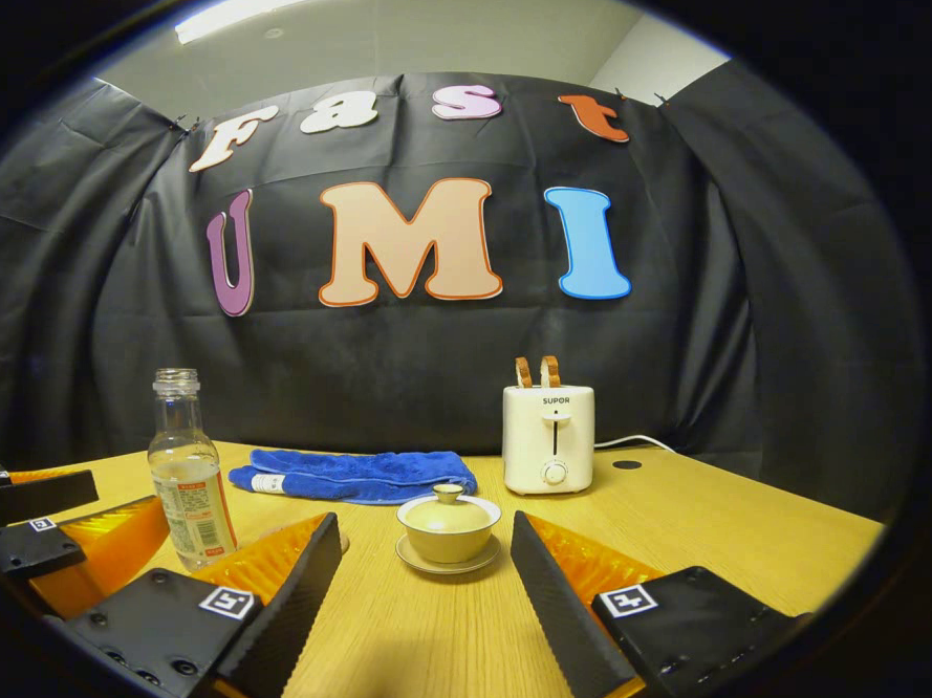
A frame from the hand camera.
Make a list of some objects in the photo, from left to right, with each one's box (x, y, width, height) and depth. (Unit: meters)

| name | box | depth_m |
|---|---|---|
| clear glass bottle | [148, 368, 89, 204] | 0.196 |
| purple letter U | [207, 189, 47, 128] | 0.669 |
| blue towel | [229, 450, 248, 55] | 0.480 |
| orange letter M | [319, 178, 183, 129] | 0.637 |
| white toaster | [502, 385, 92, 110] | 0.433 |
| blue letter I | [544, 187, 87, 113] | 0.626 |

